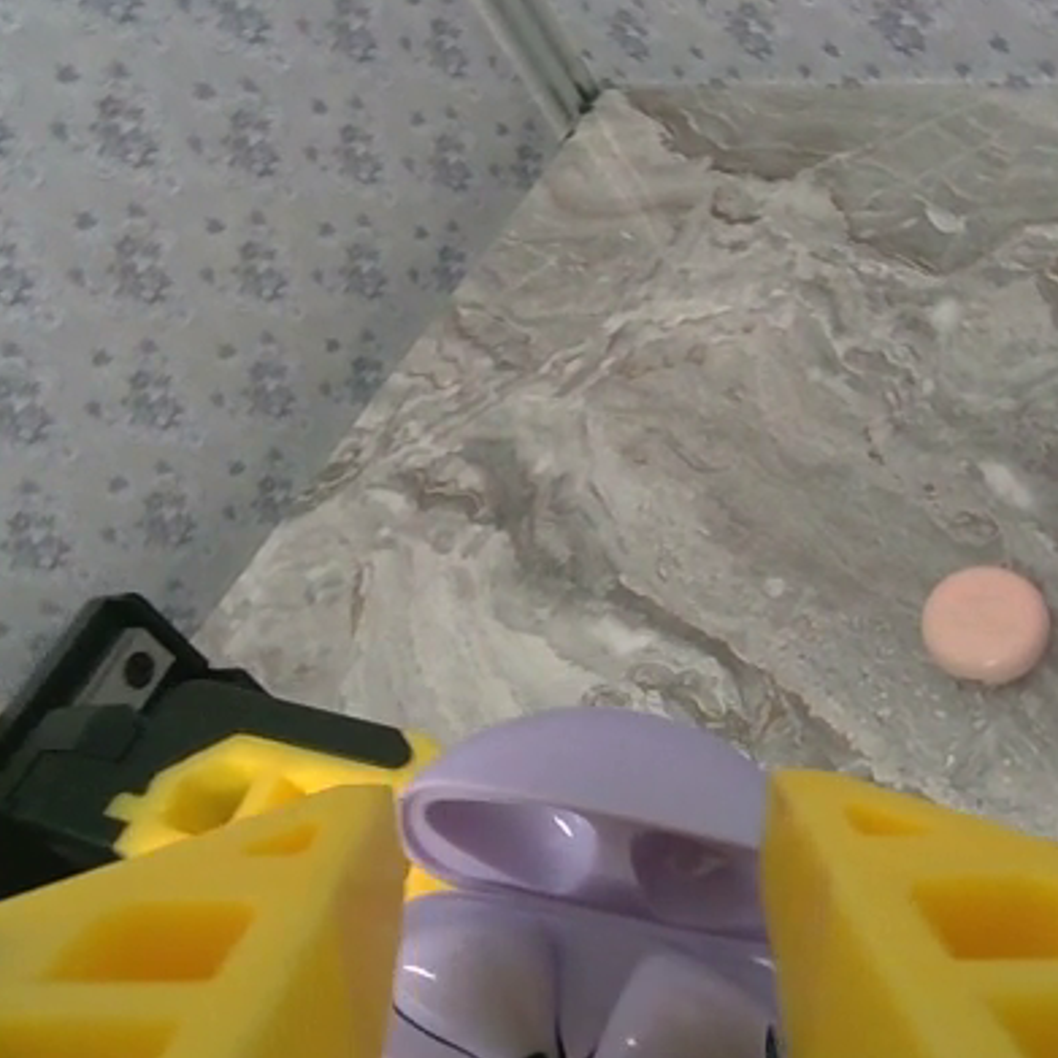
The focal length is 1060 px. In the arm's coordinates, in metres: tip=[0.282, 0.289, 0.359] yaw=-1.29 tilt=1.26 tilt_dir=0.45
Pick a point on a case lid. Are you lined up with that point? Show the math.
Case lid: pixel (615, 810)
Where the gripper would land if it went straight down: (657, 884)
Gap right in the image ≈ 0.000 m
Gap up in the image ≈ 0.004 m
Image right, in the arm's axes = (cos(yaw), sin(yaw)) = (cos(-1.29), sin(-1.29)) = (0.277, -0.961)
Image up, in the arm's axes = (-sin(yaw), cos(yaw)) = (0.961, 0.277)
Move = gap right × image right + gap up × image up = 0.000 × (0.277, -0.961) + 0.004 × (0.961, 0.277) = (0.004, 0.001) m
Goal = tip + move = (0.282, 0.289) + (0.004, 0.001) = (0.286, 0.290) m
Length of the move = √(0.004² + 0.001²) = 0.004 m
Lined up (within 0.02 m)? 0.004 < 0.02, so yes
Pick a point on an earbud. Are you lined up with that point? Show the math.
Earbud: pixel (477, 986)
Where the gripper would land if it went straight down: (657, 884)
Gap right in the image ≈ -0.017 m
Gap up in the image ≈ -0.009 m
Image right, in the arm's axes = (cos(yaw), sin(yaw)) = (cos(-1.29), sin(-1.29)) = (0.277, -0.961)
Image up, in the arm's axes = (-sin(yaw), cos(yaw)) = (0.961, 0.277)
Move = gap right × image right + gap up × image up = -0.017 × (0.277, -0.961) + (-0.009) × (0.961, 0.277) = (-0.013, 0.014) m
Goal = tip + move = (0.282, 0.289) + (-0.013, 0.014) = (0.269, 0.303) m
Length of the move = √((-0.013)² + 0.014²) = 0.019 m
Lined up (within 0.02 m)? 0.019 < 0.02, so yes
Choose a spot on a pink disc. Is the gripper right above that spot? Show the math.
Pink disc: pixel (983, 621)
Where the gripper would land if it went straight down: (657, 884)
Gap right in the image ≈ 0.017 m
Gap up in the image ≈ 0.197 m
Image right, in the arm's axes = (cos(yaw), sin(yaw)) = (cos(-1.29), sin(-1.29)) = (0.277, -0.961)
Image up, in the arm's axes = (-sin(yaw), cos(yaw)) = (0.961, 0.277)
Move = gap right × image right + gap up × image up = 0.017 × (0.277, -0.961) + 0.197 × (0.961, 0.277) = (0.194, 0.038) m
Goal = tip + move = (0.282, 0.289) + (0.194, 0.038) = (0.476, 0.327) m
Length of the move = √(0.194² + 0.038²) = 0.198 m
Lined up (within 0.02 m)? 0.198 ≥ 0.02, so no
